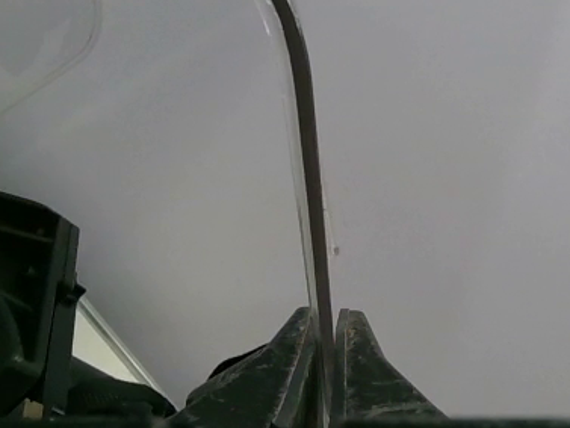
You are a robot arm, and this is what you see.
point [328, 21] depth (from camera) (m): 0.599
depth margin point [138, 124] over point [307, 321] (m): 0.534
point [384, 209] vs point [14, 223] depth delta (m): 0.394
